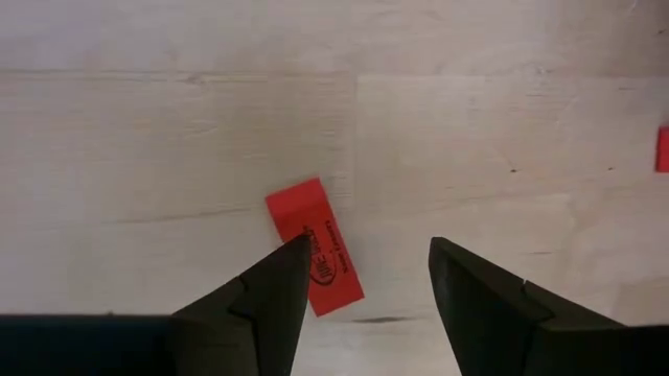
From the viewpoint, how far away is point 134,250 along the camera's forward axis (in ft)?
0.383

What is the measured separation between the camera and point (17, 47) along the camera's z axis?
0.094m

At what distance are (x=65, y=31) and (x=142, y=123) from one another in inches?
1.22

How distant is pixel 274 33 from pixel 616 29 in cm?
13.1

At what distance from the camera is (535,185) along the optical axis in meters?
0.144

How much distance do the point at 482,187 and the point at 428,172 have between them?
0.085 feet

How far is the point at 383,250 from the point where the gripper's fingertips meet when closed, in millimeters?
30

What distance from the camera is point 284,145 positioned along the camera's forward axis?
0.386 feet

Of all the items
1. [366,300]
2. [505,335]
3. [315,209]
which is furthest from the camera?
[366,300]

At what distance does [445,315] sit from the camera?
93mm

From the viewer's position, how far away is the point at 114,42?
9.9 cm

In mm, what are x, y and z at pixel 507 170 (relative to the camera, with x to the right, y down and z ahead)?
(70, -9, 139)

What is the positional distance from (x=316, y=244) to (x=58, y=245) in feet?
0.283

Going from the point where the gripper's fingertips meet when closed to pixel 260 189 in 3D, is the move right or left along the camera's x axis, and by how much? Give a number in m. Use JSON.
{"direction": "left", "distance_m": 0.037}

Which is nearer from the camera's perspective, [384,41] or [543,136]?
[384,41]

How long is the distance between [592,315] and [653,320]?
0.611ft

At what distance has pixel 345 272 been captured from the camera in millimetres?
131

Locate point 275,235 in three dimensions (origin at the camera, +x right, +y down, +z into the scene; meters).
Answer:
(-0.023, 0.016, 0.126)

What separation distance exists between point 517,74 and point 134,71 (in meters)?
0.133

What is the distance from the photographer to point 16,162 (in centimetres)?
10.2

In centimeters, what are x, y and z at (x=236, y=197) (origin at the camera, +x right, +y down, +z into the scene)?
(-3.6, 0.2, 11.9)

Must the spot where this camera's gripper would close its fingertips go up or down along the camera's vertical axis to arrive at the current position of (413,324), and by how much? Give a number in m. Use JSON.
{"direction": "down", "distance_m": 0.041}

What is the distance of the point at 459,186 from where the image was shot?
0.137 meters

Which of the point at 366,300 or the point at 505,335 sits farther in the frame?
the point at 366,300

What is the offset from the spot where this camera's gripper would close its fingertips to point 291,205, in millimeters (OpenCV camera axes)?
(-27, -14, 12)

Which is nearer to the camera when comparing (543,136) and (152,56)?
(152,56)

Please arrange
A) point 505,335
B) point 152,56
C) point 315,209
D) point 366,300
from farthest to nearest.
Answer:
point 366,300, point 315,209, point 152,56, point 505,335
